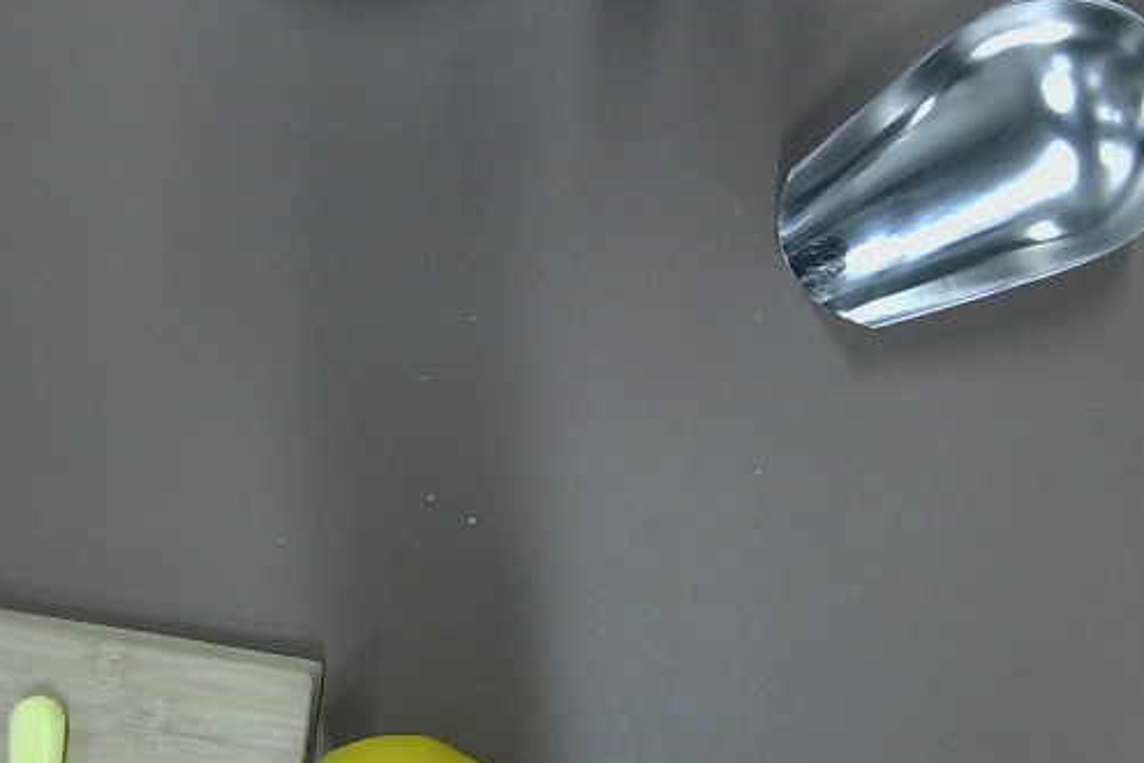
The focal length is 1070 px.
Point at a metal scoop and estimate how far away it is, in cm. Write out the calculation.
Pixel: (1029, 144)
Opposite edges: (1001, 8), (1085, 262)
Size in the image = √((1085 − 1001)² + (262 − 8)²) = 268 px
Actual size ≈ 9.9 cm
Distance = focal length × actual size / size in the image = 1070 × 9.9 / 268 = 39.5 cm
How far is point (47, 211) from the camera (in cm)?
45.3
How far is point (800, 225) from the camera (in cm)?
42.1
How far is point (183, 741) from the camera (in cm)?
43.3
